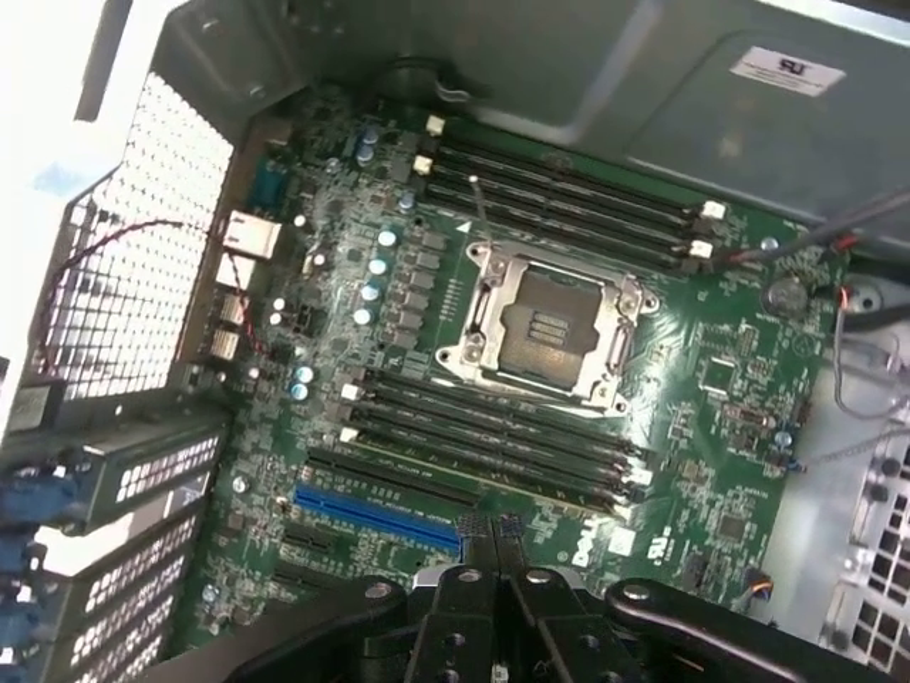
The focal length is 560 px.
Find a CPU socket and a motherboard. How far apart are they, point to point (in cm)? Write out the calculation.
CPU socket: pixel (550, 320), depth: about 29.0 cm
Motherboard: pixel (491, 323), depth: about 28.5 cm
Offset in the image plane: about 3.1 cm
Depth offset = 29.0 - 28.5 = 0.5 cm
Distance = sqrt(offset in the image plane^2 + depth offset^2) = sqrt(3.1^2 + 0.5^2) = 3.1 cm
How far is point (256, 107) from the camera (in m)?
0.233
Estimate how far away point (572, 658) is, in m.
0.077
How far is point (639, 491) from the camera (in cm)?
27.8
